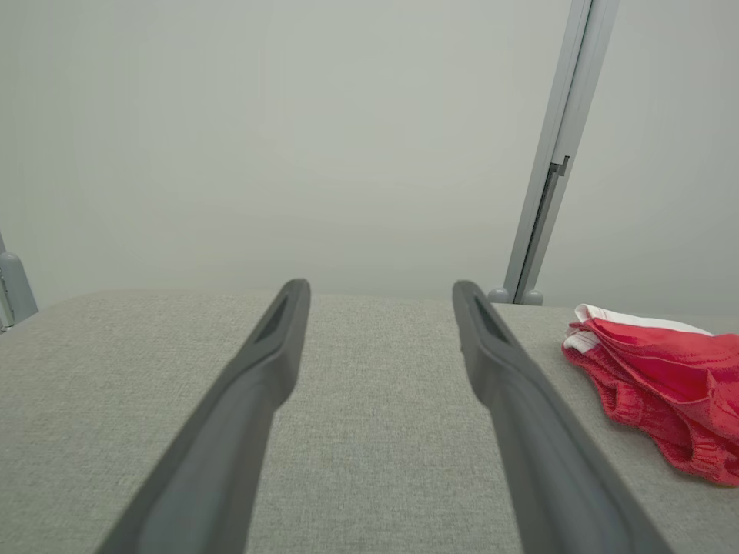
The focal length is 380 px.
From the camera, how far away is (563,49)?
1.771 ft

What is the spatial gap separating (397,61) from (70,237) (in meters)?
0.678

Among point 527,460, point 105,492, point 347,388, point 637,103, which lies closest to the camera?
point 527,460

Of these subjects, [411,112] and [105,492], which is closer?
[105,492]

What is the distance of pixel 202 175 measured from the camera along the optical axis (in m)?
0.658

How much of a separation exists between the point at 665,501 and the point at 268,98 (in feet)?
2.171

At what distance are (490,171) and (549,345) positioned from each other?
37.4 centimetres

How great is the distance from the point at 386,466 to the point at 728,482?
0.214 meters

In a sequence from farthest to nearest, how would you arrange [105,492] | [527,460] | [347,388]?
[347,388], [105,492], [527,460]

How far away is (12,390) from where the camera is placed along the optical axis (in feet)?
0.939

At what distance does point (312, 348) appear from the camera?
337 mm

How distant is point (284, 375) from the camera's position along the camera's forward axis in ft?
0.270

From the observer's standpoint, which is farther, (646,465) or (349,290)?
(349,290)

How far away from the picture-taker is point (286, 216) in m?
0.684

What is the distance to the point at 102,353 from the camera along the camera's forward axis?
0.328 metres

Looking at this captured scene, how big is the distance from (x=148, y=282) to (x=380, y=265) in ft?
1.503

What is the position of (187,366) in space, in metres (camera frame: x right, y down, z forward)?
(-0.145, 0.072, 0.311)

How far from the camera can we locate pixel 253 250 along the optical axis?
2.353ft

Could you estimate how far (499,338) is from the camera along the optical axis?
8.4cm

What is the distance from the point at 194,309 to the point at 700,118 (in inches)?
31.90

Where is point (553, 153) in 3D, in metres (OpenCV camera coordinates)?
(0.314, -0.212, 0.614)

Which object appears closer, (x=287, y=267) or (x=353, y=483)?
(x=353, y=483)

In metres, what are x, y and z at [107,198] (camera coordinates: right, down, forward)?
(-0.467, -0.140, 0.685)
